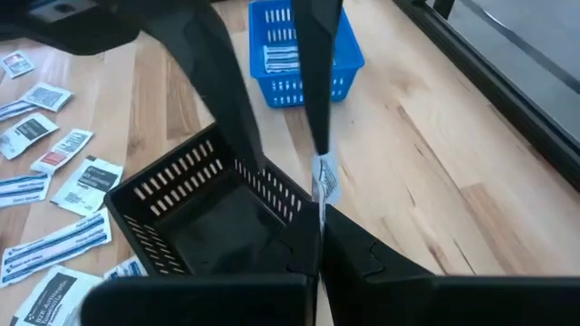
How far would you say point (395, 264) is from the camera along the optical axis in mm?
62

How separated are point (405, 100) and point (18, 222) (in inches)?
16.18

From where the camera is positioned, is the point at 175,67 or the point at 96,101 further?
the point at 175,67

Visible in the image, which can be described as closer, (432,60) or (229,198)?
(229,198)

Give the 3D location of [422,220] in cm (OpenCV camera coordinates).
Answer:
(11.3, 4.9, 25.1)

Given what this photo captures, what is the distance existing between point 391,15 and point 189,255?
0.43 m

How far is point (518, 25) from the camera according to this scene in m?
1.80

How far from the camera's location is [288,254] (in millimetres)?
67

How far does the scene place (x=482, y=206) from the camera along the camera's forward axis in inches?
10.01

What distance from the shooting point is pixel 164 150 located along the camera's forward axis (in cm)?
31.3

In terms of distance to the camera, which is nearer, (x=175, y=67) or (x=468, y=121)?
(x=468, y=121)

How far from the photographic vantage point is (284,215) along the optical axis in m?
0.25

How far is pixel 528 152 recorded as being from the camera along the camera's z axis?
283 mm

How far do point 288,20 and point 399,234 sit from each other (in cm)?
30.3

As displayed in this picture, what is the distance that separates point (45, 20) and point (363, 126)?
0.27 metres

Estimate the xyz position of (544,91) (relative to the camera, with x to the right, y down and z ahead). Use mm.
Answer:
(1290, -371, 1483)

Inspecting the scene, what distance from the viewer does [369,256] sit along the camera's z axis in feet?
0.21
